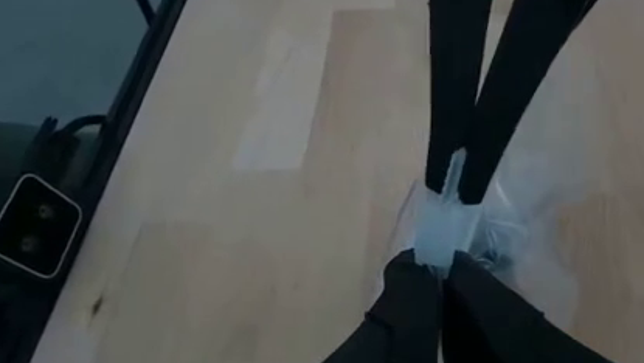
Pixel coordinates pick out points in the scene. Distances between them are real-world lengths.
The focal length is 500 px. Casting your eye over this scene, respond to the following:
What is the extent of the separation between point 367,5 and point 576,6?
0.29m

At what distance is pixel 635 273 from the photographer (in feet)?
0.72

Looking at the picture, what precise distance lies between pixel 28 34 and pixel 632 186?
1.78 metres

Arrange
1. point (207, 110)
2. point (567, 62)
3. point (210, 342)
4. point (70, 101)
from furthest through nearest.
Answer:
point (70, 101) > point (207, 110) > point (567, 62) > point (210, 342)

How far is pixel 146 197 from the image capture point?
0.992 ft

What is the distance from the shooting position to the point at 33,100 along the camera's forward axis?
4.807ft

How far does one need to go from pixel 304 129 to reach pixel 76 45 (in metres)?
1.48

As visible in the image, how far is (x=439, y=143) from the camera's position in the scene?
0.10 meters

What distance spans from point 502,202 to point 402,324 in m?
0.20

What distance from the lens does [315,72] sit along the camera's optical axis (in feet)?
1.08

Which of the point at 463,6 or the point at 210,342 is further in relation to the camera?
the point at 210,342

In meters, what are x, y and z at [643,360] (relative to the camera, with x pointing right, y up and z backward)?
(0.140, -0.078, -0.202)

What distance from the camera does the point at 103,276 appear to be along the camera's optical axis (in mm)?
280

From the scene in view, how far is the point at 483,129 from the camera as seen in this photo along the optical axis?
0.303 feet

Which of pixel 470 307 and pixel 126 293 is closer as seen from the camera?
pixel 470 307

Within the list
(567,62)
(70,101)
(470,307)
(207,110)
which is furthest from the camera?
(70,101)

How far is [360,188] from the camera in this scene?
0.909 ft

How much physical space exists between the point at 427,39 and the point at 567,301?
0.19m

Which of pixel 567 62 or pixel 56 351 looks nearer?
pixel 56 351

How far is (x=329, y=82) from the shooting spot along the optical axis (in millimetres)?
323

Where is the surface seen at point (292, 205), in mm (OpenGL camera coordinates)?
(-15, -13, -280)

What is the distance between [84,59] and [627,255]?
1573 millimetres

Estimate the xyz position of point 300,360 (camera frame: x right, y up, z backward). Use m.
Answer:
(-0.009, -0.083, -0.235)
